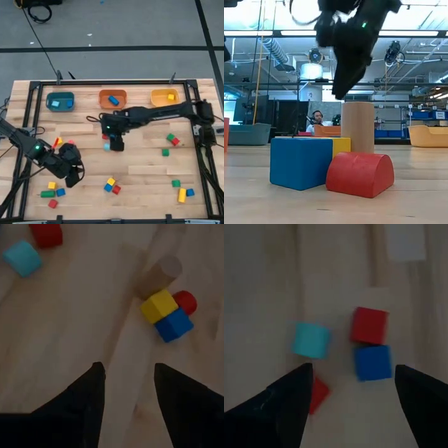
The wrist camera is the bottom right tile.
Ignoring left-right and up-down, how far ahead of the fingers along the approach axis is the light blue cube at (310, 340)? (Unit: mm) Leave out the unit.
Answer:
82
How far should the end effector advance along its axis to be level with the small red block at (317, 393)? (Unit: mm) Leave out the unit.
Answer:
63
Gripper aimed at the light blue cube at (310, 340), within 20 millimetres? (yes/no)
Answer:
no
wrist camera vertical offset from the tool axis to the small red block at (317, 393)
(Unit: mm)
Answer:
60 down
